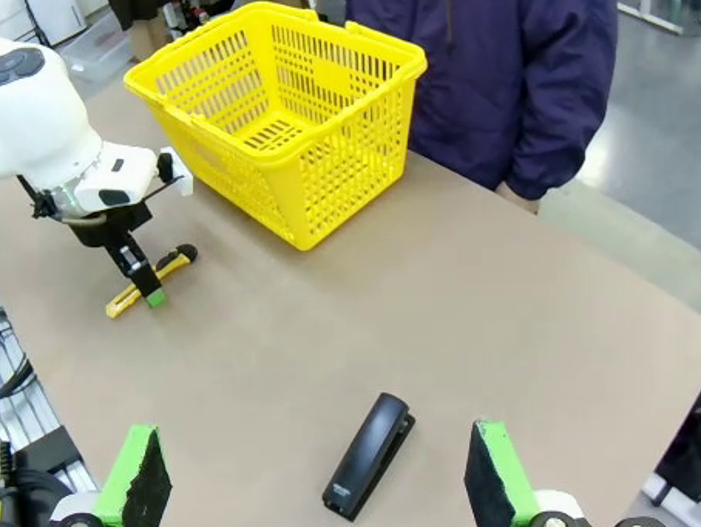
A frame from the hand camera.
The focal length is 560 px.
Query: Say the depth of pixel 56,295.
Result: Approx. 0.713 m
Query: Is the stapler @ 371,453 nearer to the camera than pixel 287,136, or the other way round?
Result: The stapler @ 371,453
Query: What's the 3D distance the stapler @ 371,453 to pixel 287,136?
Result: Approx. 0.544 m
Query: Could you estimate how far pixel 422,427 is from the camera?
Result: Approx. 0.533 m
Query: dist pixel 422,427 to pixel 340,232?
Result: Approx. 0.285 m
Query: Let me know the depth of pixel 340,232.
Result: Approx. 0.717 m
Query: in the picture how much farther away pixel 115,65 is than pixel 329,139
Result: Approx. 2.508 m
